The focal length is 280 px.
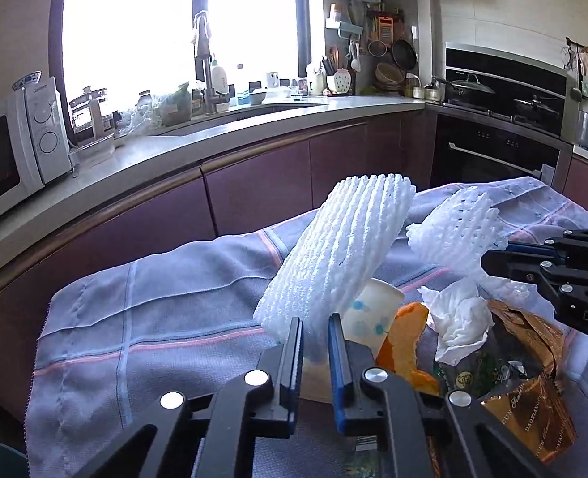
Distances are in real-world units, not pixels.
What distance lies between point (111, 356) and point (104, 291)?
9.9 centimetres

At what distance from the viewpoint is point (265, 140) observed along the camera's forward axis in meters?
0.67

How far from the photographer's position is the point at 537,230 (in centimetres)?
30.7

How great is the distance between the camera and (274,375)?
0.276ft

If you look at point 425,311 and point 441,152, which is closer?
point 425,311

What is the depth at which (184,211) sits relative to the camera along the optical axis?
0.56 meters

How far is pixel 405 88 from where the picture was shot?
5.621ft

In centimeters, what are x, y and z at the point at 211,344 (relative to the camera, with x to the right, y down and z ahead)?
(-6.9, 8.6, 20.9)

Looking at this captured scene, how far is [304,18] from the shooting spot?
1365 mm

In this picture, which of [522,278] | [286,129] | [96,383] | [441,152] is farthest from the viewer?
[441,152]

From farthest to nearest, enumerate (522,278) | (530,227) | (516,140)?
1. (516,140)
2. (530,227)
3. (522,278)

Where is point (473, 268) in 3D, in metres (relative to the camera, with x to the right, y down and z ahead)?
(0.129, 0.020, 0.168)

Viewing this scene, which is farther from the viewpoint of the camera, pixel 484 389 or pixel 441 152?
pixel 441 152

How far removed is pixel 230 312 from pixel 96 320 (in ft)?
0.50

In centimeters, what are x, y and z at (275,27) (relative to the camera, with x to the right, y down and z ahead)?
(-13.5, -126.6, 129.6)

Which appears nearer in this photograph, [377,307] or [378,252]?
[378,252]

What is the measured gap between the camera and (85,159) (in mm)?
568

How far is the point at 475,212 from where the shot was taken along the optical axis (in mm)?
161

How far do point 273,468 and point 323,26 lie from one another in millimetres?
1914

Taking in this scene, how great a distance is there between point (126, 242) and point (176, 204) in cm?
13.0

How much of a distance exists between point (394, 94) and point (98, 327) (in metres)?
2.13

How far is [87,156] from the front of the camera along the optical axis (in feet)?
1.87

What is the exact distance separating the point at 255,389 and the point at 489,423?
0.07 metres
